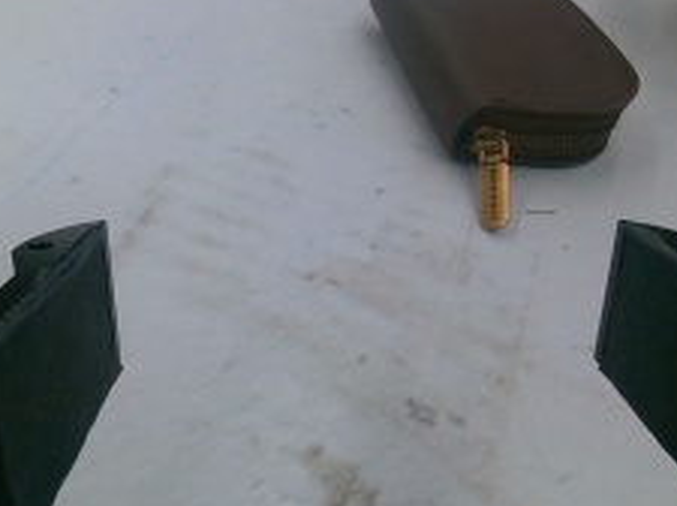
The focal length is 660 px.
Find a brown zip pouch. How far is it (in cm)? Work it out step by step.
Location: (506, 61)
Edges: (398, 66), (633, 66)
Apparent span = 633 - 398 = 235 px
True span ≈ 9.3 cm
Depth = focal length × true span / apparent span = 660 × 9.3 / 235 = 26.1 cm
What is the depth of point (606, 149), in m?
0.267
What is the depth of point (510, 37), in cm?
25.8
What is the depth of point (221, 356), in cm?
17.5
